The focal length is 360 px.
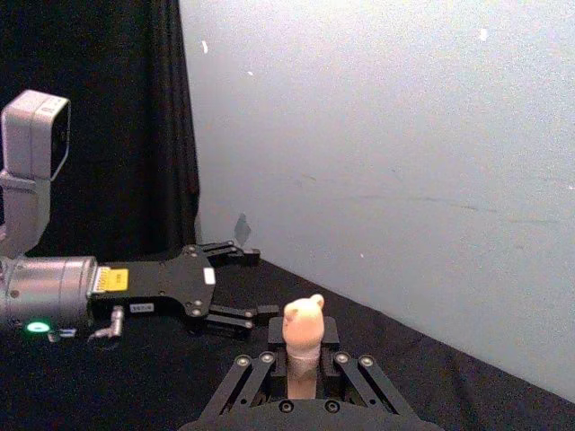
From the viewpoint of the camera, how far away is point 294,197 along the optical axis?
0.634m

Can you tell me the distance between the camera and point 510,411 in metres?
0.329

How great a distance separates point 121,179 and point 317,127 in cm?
54.6

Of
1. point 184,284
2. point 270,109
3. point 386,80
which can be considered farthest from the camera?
point 270,109

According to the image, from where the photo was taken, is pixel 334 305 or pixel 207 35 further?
pixel 207 35

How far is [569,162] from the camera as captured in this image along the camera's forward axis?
1.067 ft

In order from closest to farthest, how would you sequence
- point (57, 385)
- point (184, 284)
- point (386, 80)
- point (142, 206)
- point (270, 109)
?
1. point (184, 284)
2. point (57, 385)
3. point (386, 80)
4. point (270, 109)
5. point (142, 206)

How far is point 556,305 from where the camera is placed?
1.147 feet

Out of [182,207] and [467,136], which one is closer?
[467,136]

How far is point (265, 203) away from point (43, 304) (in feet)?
1.566

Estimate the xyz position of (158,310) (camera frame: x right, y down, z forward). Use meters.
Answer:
(-0.104, 0.077, 0.288)

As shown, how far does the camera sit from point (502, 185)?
0.371 meters

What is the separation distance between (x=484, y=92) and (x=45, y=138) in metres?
0.396

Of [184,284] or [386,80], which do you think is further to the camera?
[386,80]

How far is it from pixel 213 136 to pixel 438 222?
1.842 feet

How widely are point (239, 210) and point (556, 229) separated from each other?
0.575 meters

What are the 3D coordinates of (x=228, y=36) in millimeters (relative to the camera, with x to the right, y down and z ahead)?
(-115, -364, 714)

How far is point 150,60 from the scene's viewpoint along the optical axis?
84.5 cm

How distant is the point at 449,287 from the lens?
1.420ft

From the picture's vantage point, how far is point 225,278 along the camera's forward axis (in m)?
0.644

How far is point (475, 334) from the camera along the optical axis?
0.416 metres

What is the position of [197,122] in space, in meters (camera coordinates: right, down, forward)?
(-0.217, -0.229, 0.870)

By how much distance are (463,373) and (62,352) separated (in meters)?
0.463
